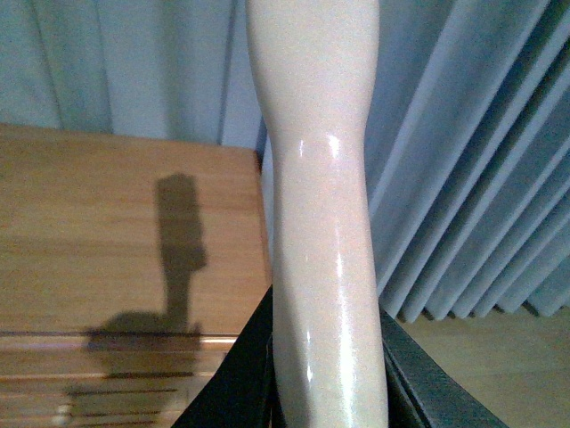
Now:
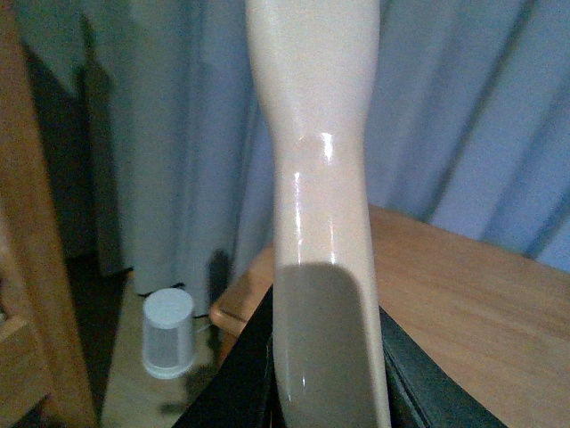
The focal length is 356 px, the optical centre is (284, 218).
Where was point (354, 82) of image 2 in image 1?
moved
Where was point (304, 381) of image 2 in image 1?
moved
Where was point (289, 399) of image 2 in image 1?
moved
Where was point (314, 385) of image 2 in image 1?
moved
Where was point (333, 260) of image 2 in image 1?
moved
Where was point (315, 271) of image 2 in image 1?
moved
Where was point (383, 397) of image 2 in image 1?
on the gripper
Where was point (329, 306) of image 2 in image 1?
moved
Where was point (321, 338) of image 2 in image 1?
moved
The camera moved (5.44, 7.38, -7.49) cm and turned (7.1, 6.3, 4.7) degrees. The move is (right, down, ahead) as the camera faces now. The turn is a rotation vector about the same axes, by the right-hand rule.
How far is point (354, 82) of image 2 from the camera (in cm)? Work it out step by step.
In image 1: it moved, so can't triangulate
Depth ~ 9.3 cm
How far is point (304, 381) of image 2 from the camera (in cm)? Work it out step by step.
In image 1: it moved, so can't triangulate
Depth ~ 6.8 cm
